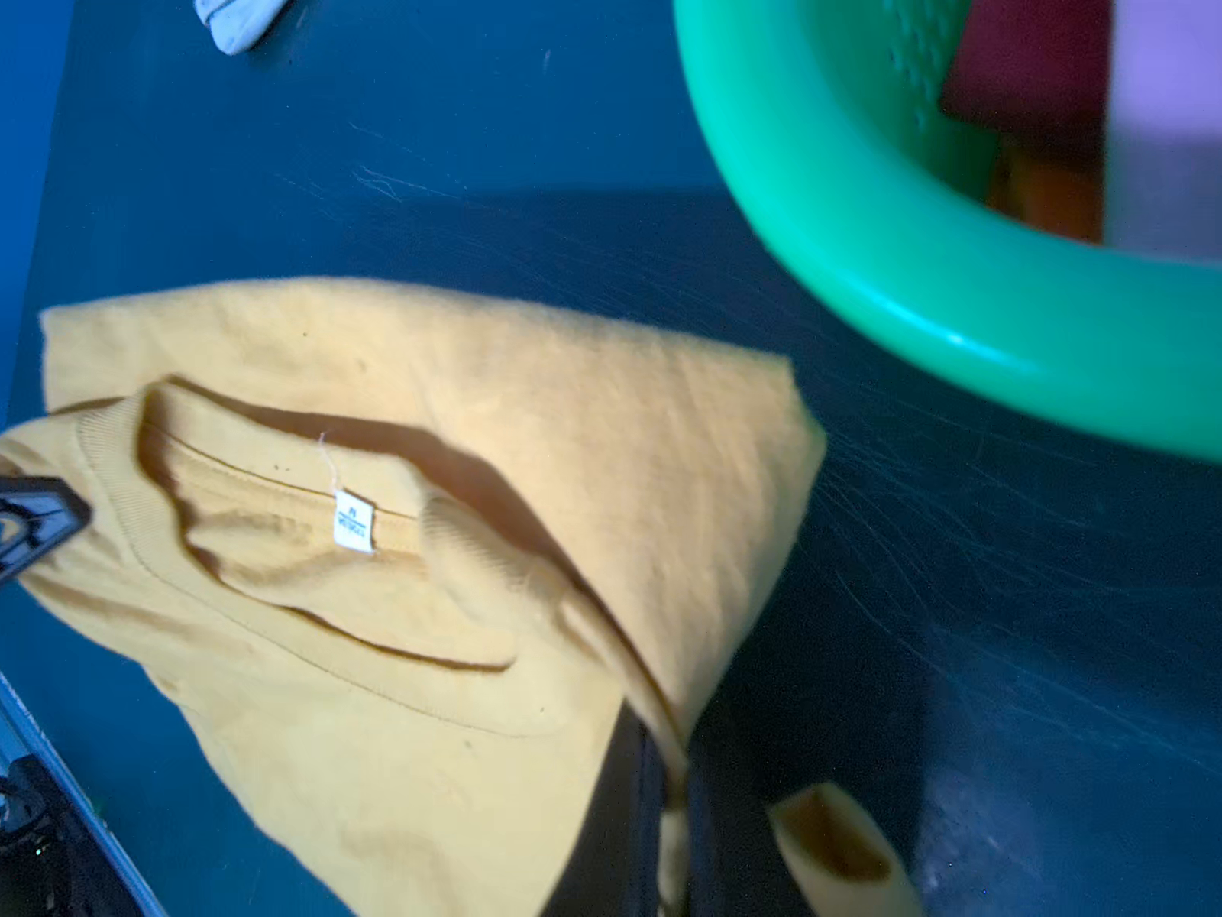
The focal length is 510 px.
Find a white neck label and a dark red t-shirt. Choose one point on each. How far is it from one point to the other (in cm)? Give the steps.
White neck label: pixel (355, 519), depth ≈ 16.9 cm
Dark red t-shirt: pixel (1030, 70), depth ≈ 10.3 cm
Gap in the image plane ≈ 19.7 cm
Depth gap = 16.9 - 10.3 = 6.6 cm
Distance = √(gap in the image plane² + depth gap²) = √(19.7² + 6.6²) = 20.8 cm
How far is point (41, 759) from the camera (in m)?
0.37
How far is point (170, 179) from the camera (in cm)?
34.0
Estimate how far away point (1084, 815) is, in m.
0.12
